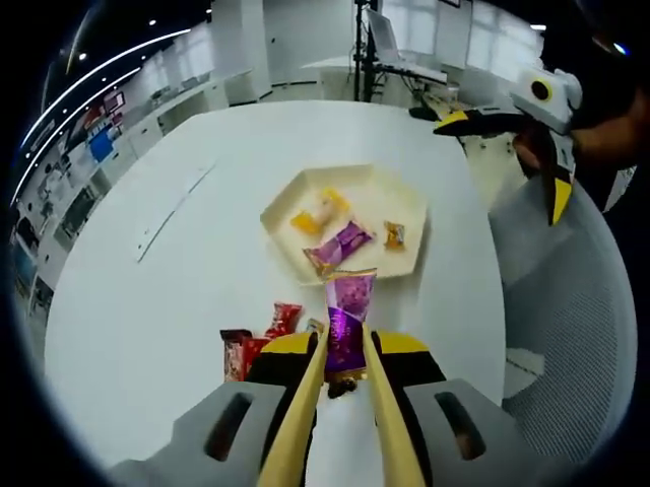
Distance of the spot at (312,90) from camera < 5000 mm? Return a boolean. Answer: True
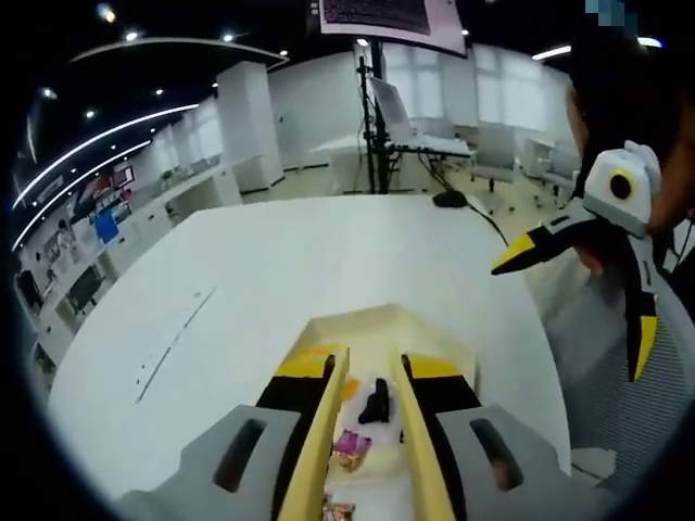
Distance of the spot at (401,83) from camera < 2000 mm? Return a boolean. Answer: False
